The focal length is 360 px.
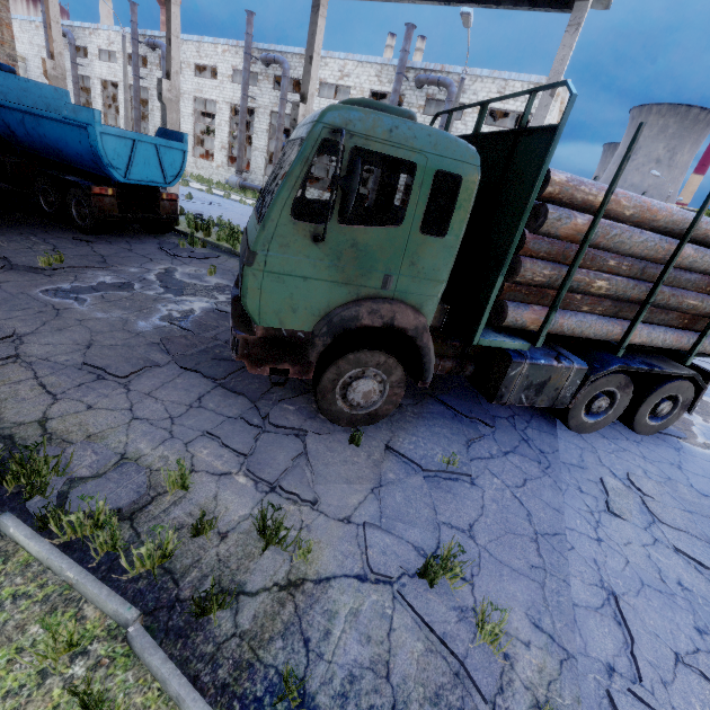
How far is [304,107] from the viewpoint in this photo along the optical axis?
1144 cm

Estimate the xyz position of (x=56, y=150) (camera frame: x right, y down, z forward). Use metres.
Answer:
(-8.67, -5.93, 10.46)

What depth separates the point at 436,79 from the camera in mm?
24175

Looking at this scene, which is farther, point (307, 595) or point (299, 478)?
point (299, 478)

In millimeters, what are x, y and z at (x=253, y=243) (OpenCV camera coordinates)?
(-1029, -1111, 3624)

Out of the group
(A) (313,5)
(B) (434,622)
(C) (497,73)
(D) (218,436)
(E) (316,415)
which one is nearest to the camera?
(B) (434,622)

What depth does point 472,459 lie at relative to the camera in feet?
16.7

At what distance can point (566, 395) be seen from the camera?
5.52 meters

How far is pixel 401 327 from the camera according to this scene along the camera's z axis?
437cm

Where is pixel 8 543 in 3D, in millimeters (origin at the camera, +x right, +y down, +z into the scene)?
(-2723, 1484, 2799)

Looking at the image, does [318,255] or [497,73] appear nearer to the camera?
[318,255]

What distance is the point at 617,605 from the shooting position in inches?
137

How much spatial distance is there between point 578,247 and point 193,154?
1628 inches

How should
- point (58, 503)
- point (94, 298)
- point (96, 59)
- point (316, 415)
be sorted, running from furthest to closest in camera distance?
point (96, 59)
point (94, 298)
point (316, 415)
point (58, 503)

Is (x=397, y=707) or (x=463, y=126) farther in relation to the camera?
(x=463, y=126)

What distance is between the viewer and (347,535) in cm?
354

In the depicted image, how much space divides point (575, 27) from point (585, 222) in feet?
24.9

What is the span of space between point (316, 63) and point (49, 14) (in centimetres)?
1309

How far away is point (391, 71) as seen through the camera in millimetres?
26295

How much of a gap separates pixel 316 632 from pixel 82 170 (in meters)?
13.5

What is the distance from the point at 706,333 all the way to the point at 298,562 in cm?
657

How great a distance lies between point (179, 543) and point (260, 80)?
124ft

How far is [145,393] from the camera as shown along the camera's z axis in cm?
478
